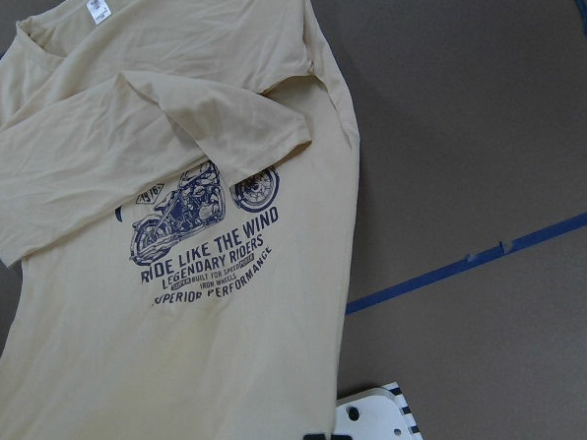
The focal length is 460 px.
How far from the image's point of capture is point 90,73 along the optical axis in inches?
18.62

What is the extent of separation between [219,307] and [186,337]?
4.4cm

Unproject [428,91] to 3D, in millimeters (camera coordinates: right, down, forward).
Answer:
(119, -113, 400)

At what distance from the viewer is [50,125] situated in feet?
1.590

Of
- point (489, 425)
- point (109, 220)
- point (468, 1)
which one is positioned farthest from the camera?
point (109, 220)

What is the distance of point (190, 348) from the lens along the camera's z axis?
1.457 feet

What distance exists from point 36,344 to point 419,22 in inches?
20.25

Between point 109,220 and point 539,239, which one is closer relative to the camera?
point 539,239

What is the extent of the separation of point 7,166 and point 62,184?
74 millimetres

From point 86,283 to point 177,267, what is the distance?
0.374 feet

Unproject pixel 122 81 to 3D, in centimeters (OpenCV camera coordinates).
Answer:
(-17.5, -14.3, 46.4)

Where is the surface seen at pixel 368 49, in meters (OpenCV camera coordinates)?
(0.068, -0.153, 0.408)

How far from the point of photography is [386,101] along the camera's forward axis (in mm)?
409

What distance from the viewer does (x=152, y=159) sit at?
0.465 metres

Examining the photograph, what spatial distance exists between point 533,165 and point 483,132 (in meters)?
0.050

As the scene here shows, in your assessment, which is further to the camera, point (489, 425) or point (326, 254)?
point (489, 425)

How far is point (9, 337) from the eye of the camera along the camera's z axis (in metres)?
0.517

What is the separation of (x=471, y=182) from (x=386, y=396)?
212 millimetres

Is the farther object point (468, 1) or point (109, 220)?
point (109, 220)

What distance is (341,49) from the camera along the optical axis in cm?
41.3

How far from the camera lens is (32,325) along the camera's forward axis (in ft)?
1.673

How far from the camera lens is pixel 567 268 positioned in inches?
15.22

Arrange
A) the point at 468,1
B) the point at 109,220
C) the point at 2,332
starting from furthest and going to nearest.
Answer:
1. the point at 2,332
2. the point at 109,220
3. the point at 468,1
